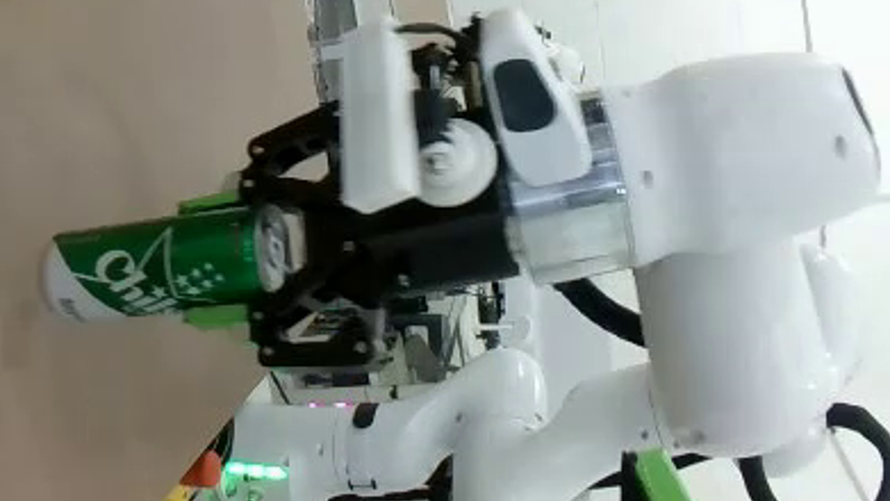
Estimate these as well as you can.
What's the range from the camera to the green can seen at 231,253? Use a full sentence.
Relative to the camera, the green can seen at 231,253 sits at a depth of 39.4 centimetres.
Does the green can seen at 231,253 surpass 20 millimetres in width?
yep
